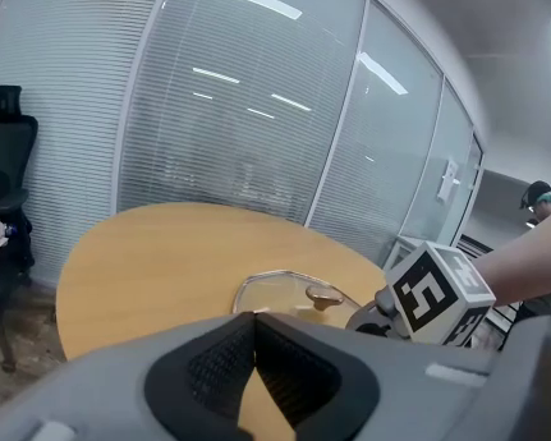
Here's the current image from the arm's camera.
Depth comparison between the point at [388, 184] and the point at [343, 63]: which is farther?
A: the point at [343, 63]
B: the point at [388, 184]
-> B: the point at [388, 184]
Checking: how far is the point at [388, 192] from my camera right now?
A: 145.9 centimeters
B: 275.1 centimeters
-> A: 145.9 centimeters
Depth reading at the point at [127, 72]?
A: 27.5 centimeters
B: 58.8 centimeters
-> B: 58.8 centimeters
what depth is the point at [131, 124] at
A: 11.8 centimeters
B: 69.6 centimeters
C: 21.3 centimeters
D: 38.5 centimeters
-> B: 69.6 centimeters
